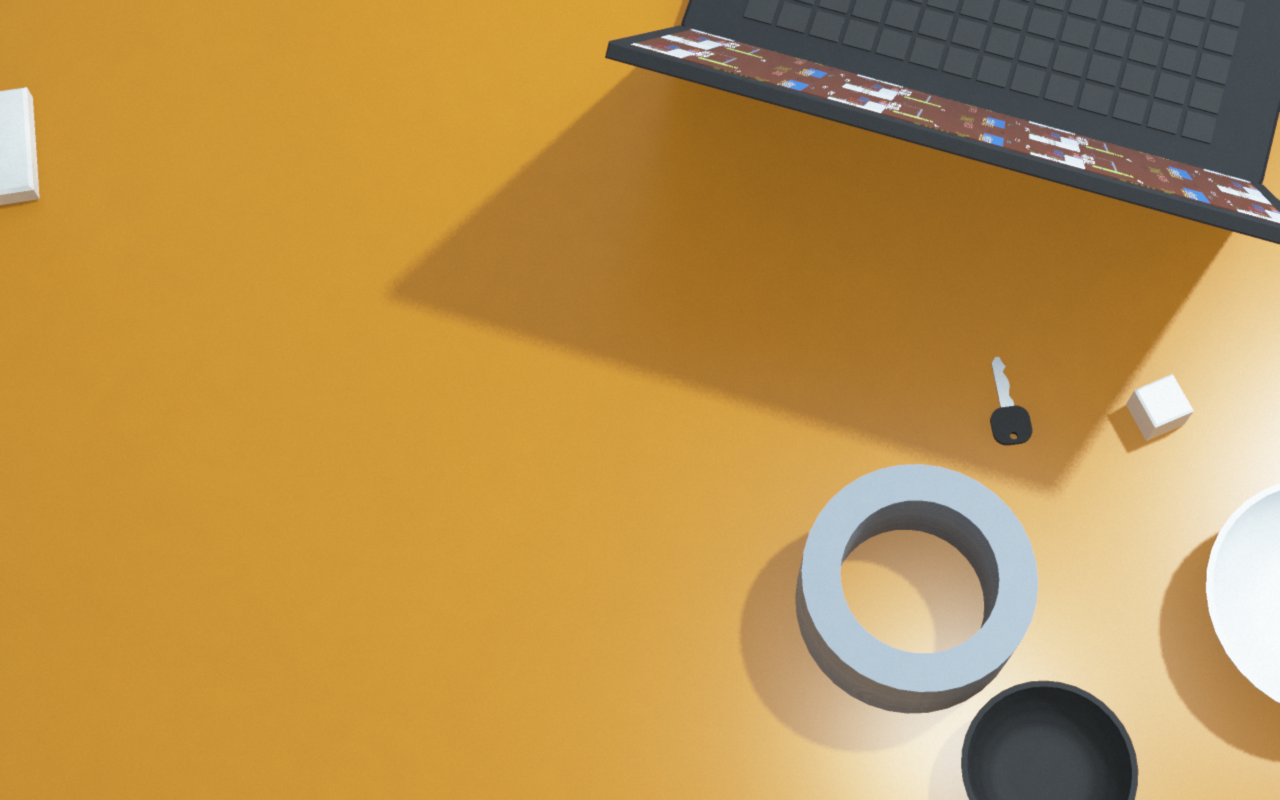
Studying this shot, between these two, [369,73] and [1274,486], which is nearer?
[1274,486]

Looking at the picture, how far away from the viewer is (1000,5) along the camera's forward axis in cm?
111.6

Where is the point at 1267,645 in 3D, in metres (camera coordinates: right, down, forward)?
(0.310, 0.121, 0.994)

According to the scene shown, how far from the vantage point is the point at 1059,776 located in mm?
972

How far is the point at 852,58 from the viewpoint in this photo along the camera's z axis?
1106 mm

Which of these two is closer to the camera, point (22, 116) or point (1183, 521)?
point (1183, 521)

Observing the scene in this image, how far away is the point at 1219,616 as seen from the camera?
0.983 metres

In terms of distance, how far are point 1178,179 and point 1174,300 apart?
110 millimetres

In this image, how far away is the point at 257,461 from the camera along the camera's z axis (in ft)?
3.403

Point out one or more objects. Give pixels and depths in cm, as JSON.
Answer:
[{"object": "key", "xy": [1008, 412], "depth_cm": 104.1}]

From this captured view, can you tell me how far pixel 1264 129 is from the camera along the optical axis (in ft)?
3.571

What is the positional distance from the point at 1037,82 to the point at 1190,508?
249mm

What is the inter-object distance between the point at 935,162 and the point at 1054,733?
0.317 metres

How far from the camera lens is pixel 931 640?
3.283 feet

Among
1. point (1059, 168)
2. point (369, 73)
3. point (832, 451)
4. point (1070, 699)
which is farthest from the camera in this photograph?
point (369, 73)

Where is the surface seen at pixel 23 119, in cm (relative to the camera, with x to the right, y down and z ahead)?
(-33.5, -15.2, 109.3)

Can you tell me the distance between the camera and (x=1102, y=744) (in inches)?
38.21

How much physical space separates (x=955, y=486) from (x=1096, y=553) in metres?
0.093
